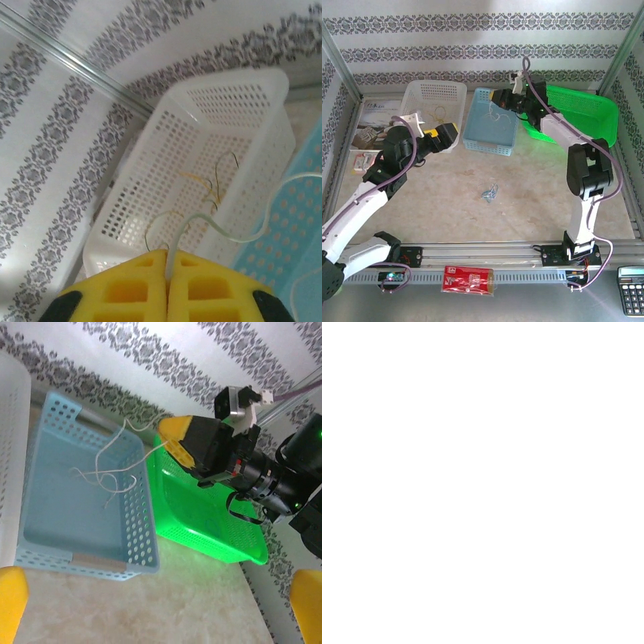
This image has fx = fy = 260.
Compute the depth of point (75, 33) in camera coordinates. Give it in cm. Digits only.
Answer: 57
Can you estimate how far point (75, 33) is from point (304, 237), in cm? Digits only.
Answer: 57
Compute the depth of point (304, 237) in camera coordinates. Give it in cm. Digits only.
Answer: 27
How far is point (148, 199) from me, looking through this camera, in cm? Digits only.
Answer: 48
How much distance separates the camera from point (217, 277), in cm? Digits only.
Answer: 7
